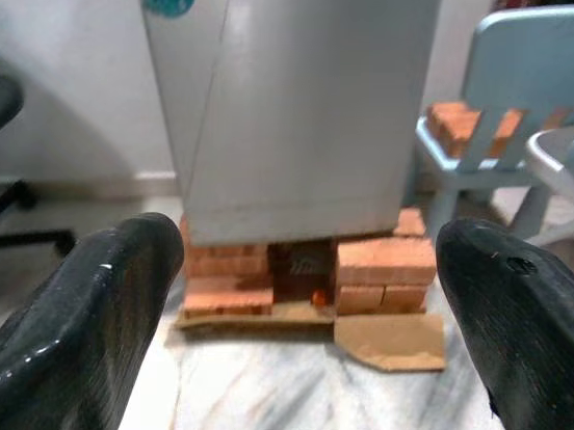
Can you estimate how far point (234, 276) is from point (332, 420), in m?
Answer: 0.378 meters
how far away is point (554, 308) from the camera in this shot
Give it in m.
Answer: 0.065 meters
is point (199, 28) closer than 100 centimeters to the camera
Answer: yep
